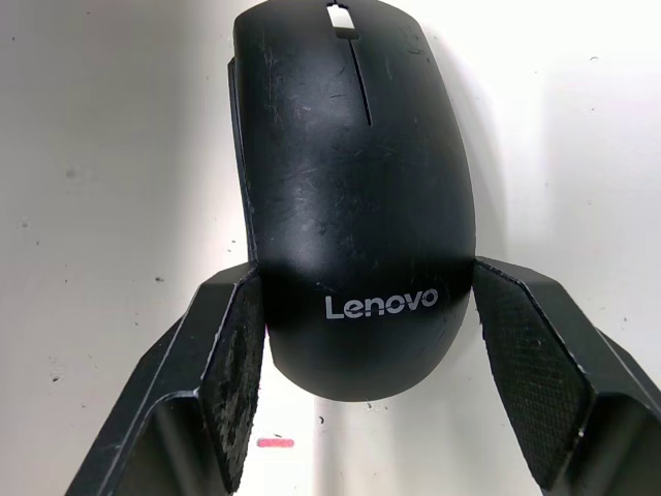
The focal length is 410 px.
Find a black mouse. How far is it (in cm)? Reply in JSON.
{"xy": [356, 191], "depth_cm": 9.0}
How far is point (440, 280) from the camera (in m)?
0.092
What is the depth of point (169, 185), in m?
0.142
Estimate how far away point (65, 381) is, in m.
0.134
